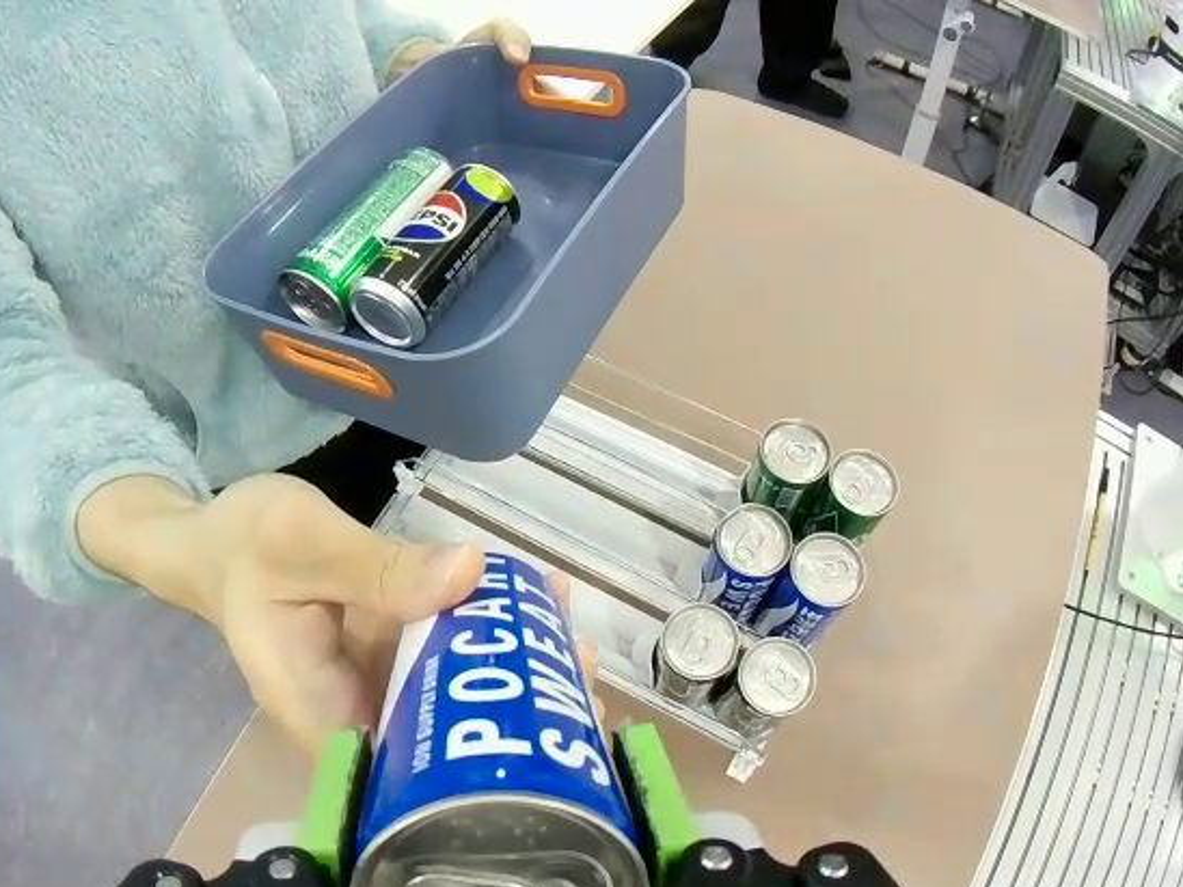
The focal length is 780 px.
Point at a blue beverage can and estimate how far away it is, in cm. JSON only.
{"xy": [823, 581], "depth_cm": 47.5}
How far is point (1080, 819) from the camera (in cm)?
61.0
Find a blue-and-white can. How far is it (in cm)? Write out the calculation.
Location: (750, 544)
Edge pixels: (712, 539), (776, 579)
Apparent size = √((776 - 712)² + (579 - 539)²) = 75 px
Actual size ≈ 5.0 cm
Distance from the camera = focal length × actual size / apparent size = 780 × 5.0 / 75 = 52.0 cm
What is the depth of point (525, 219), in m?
0.472
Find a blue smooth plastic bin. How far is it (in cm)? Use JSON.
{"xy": [419, 398], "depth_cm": 37.7}
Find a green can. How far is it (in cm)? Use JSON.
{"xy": [855, 497], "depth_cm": 49.5}
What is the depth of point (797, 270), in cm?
75.0
